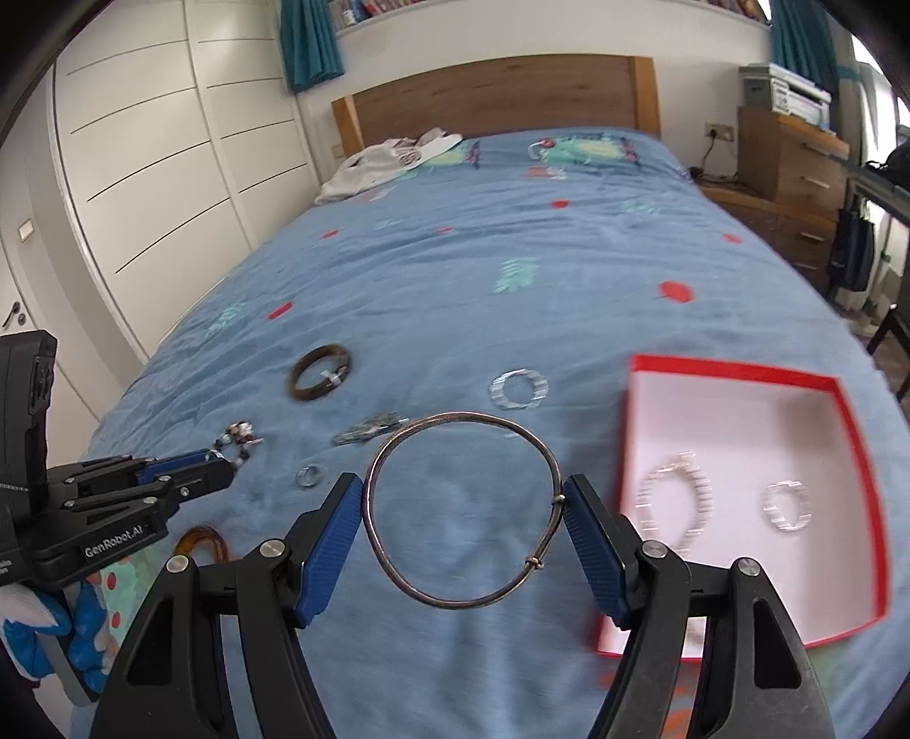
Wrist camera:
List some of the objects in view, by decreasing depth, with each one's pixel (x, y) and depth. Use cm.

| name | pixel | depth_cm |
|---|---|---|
| white cloth | [376, 165] | 114.8 |
| brown bracelet | [336, 377] | 32.3 |
| silver hair clip | [378, 424] | 28.2 |
| silver ring | [540, 385] | 28.0 |
| silver ring | [309, 476] | 25.6 |
| brown bracelet | [197, 535] | 22.6 |
| silver ring | [685, 465] | 20.3 |

